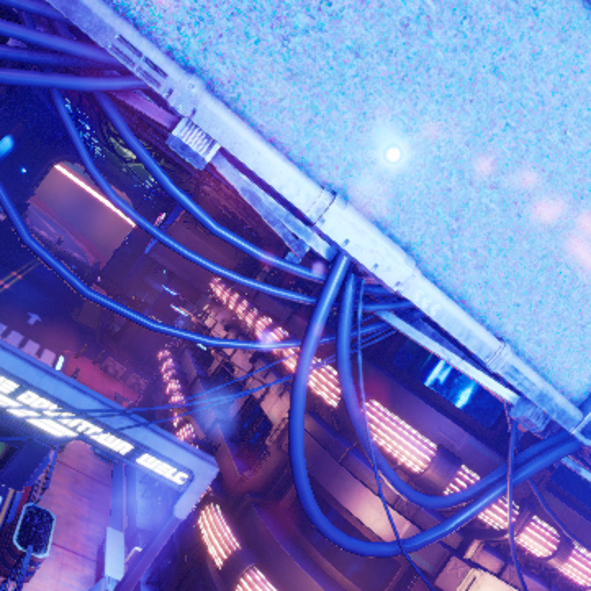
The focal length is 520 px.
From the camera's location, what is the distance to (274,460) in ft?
46.1

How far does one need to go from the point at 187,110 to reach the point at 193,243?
37252 millimetres

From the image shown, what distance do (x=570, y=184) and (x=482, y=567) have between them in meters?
10.7

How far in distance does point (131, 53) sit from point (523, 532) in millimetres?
12196

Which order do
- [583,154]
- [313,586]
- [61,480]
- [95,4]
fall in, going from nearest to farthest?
[95,4], [583,154], [313,586], [61,480]

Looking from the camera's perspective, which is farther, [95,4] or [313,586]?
[313,586]

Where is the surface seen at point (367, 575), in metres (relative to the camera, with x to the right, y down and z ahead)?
(1.68, 6.53, 12.15)

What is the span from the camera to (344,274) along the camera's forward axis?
631 cm

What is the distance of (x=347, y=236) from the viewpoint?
14.0 feet

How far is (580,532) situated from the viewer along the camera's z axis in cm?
1287

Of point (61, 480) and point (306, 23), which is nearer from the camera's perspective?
point (306, 23)

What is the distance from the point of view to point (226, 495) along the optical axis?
46.6 ft

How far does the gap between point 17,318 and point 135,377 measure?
27.0ft

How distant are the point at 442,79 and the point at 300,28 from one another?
1220 millimetres

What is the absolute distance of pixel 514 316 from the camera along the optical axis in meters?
5.08

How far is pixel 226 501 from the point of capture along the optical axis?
1390 centimetres

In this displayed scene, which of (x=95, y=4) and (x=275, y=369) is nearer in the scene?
(x=95, y=4)

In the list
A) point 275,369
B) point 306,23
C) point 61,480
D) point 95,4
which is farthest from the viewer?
point 61,480

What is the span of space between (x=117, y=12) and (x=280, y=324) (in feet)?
46.1

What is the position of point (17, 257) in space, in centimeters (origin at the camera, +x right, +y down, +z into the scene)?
(-2579, -347, 4864)

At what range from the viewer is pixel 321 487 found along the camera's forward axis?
42.5ft

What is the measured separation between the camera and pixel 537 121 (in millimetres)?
4509

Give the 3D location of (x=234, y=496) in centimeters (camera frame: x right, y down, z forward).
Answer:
(-160, 534, 1383)
